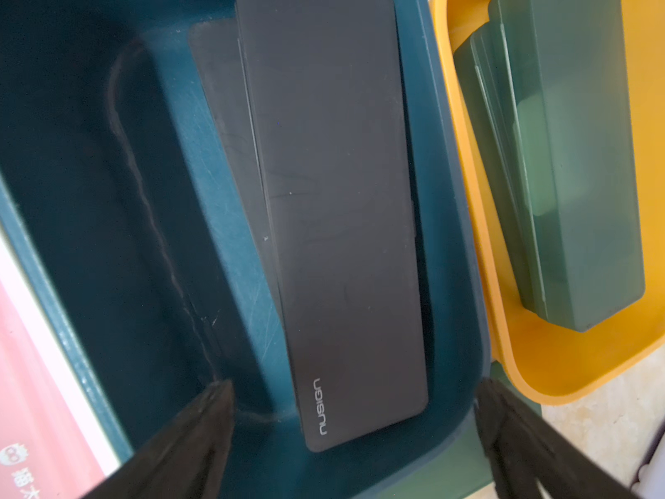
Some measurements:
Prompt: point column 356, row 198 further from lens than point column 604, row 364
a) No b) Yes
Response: a

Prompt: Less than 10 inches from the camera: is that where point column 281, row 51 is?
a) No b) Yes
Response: b

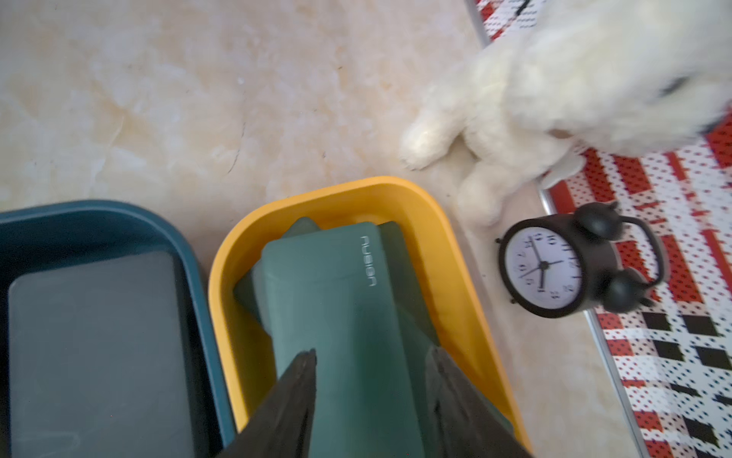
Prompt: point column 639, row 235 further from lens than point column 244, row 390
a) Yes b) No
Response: a

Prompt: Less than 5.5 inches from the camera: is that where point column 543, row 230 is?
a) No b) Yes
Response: a

